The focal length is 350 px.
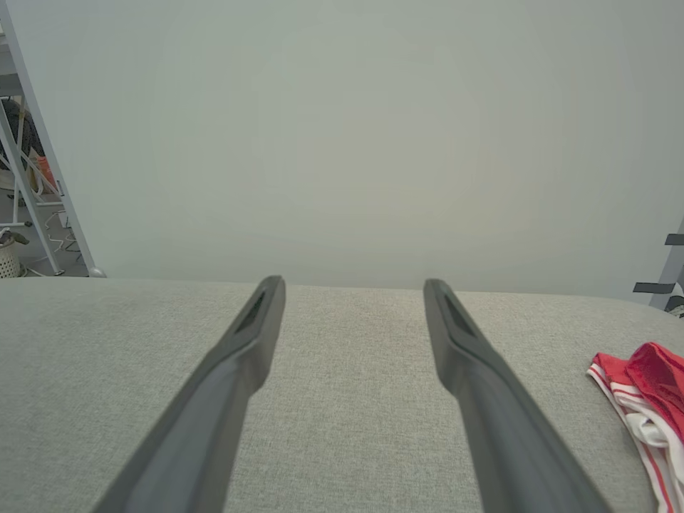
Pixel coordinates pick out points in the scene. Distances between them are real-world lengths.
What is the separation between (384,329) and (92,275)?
0.808 metres

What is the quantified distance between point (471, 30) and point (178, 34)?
459mm

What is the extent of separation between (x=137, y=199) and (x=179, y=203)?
3.93 inches

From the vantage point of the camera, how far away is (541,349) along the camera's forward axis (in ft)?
1.128

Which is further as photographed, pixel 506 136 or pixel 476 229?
pixel 476 229

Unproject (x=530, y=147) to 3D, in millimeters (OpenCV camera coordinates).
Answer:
(292, -169, 538)

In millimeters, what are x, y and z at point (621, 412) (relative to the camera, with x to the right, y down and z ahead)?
(220, 123, 269)

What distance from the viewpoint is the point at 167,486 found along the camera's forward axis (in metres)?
0.054

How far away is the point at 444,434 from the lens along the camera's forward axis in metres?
0.256

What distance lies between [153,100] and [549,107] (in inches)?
25.89

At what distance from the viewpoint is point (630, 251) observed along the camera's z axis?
1.900ft

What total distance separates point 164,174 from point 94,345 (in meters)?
0.423

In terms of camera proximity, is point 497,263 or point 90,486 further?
point 497,263

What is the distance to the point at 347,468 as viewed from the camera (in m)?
0.235

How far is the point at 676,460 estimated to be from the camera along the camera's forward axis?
21.3cm

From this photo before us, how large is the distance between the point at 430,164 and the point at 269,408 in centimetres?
45.2

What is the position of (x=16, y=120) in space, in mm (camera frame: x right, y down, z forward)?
(-2082, -872, 2144)

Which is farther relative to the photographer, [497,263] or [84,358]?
[497,263]

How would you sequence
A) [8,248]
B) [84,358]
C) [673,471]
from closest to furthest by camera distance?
1. [673,471]
2. [84,358]
3. [8,248]

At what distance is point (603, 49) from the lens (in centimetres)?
46.5

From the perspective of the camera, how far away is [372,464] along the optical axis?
0.237 meters

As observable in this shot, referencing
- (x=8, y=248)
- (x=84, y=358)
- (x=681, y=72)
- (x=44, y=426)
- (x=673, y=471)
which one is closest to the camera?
(x=673, y=471)

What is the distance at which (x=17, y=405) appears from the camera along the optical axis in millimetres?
290
